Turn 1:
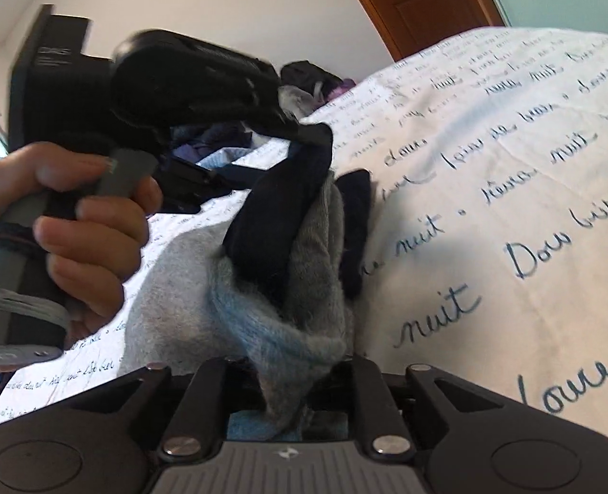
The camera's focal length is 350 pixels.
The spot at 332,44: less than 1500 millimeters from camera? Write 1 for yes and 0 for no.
0

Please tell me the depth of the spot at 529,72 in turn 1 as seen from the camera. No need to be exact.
Roughly 293 millimeters from the viewpoint.

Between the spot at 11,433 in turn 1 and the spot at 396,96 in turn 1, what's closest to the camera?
That's the spot at 11,433 in turn 1.

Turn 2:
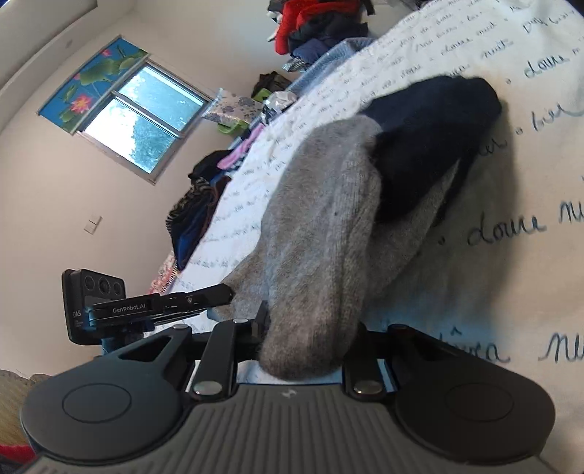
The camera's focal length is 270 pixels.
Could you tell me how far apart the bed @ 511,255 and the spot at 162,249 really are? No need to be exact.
My estimate is 2464 millimeters.

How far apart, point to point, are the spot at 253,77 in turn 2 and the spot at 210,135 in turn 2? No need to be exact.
Looks like 938 millimeters.

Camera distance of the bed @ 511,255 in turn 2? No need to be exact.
Maybe 107 millimeters.

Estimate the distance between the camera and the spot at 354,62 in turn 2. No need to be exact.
It's about 518 millimeters away.

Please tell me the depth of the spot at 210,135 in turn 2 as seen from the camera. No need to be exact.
Approximately 2542 millimeters.

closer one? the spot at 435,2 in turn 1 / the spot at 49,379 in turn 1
The spot at 49,379 in turn 1 is nearer the lens.

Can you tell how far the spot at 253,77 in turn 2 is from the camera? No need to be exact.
Estimated at 2729 millimeters.

